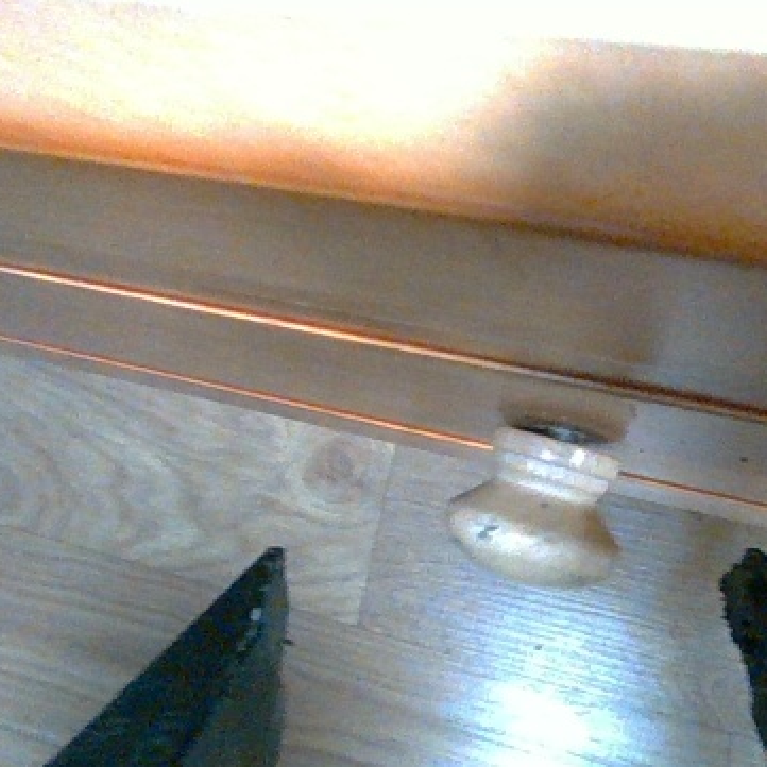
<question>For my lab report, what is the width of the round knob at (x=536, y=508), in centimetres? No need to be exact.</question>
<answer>That'd be about 2 centimetres.</answer>
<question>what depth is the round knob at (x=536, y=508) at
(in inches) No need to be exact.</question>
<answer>About 5 inches from the camera.</answer>
